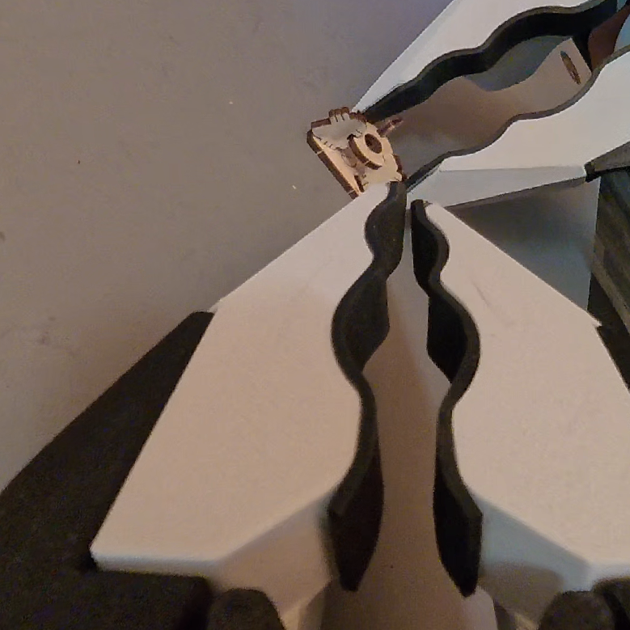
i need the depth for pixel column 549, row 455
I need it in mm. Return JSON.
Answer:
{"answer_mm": 73}
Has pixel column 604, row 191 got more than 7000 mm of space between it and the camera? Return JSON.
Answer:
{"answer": false}
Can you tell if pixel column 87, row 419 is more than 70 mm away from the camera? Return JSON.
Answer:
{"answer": true}
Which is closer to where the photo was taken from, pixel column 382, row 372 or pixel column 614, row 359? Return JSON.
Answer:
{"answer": "pixel column 614, row 359"}
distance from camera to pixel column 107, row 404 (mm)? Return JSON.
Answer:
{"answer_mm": 88}
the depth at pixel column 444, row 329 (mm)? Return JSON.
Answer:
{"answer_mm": 102}
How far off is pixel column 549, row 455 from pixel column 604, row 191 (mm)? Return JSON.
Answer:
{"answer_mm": 3704}
